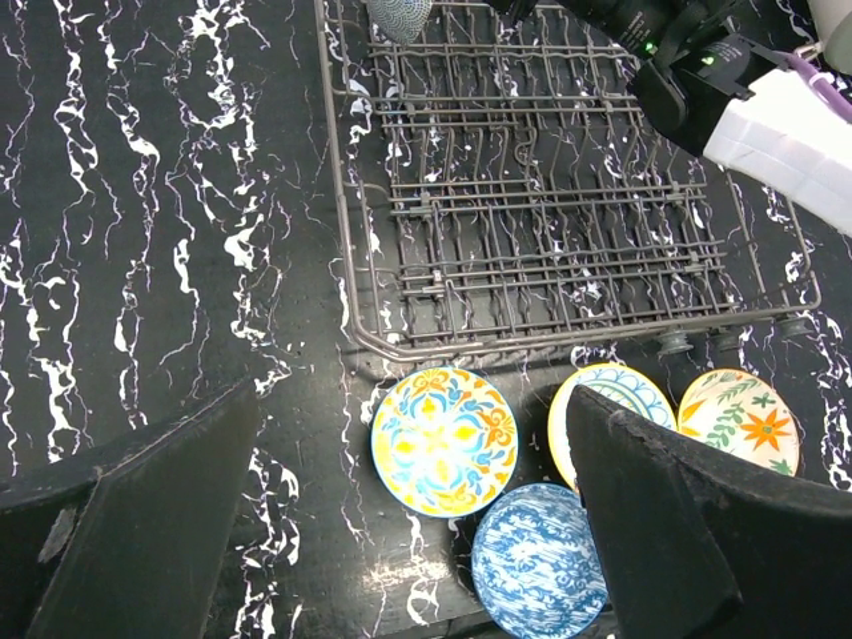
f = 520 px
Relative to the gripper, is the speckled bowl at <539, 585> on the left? nope
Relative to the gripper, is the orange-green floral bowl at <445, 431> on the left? nope
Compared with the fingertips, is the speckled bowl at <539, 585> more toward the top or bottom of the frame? Bottom.
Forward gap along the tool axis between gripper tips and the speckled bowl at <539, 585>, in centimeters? About 3.4cm.
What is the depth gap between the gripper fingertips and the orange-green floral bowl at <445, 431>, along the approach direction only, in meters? Approx. 0.146m.
